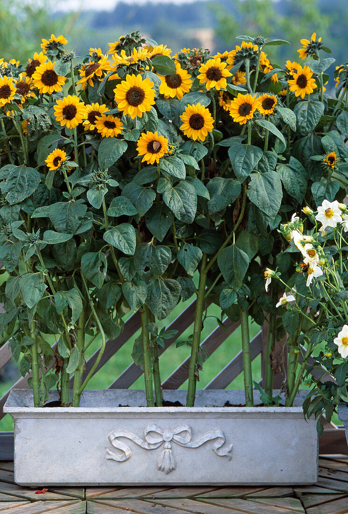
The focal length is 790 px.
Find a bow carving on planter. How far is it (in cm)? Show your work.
Position in the image: (168, 440)
Opposite edges: (111, 445), (231, 445)
Span in pixels = 231 - 111 = 120 px
True span ~ 31.8 cm
Distance = focal length * true span / span in pixels = 790 * 31.8 / 120 = 209.3 cm
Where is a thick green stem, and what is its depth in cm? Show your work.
Position in the image: (196, 335)
Opposite edges: (189, 406), (204, 253)
Span in pixels = sqrt((204 - 189)**2 + (406 - 253)**2) = 154 px
True span ~ 42.7 cm
Distance = focal length * true span / span in pixels = 790 * 42.7 / 154 = 219.0 cm
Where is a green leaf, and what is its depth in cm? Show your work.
Position in the image: (266, 192)
Opposite edges: (260, 173), (273, 217)
Span in pixels = sqrt((273 - 260)**2 + (217 - 173)**2) = 46 px
True span ~ 11.6 cm
Distance = focal length * true span / span in pixels = 790 * 11.6 / 46 = 199.2 cm
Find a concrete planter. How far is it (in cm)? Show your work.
Position in the image: (163, 440)
Opposite edges: (16, 438), (317, 443)
Span in pixels = sqrt((317 - 16)**2 + (443 - 438)**2) = 301 px
True span ~ 79.8 cm
Distance = focal length * true span / span in pixels = 790 * 79.8 / 301 = 209.4 cm
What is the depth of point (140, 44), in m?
2.015
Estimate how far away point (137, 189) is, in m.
1.991
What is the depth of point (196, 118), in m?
1.967
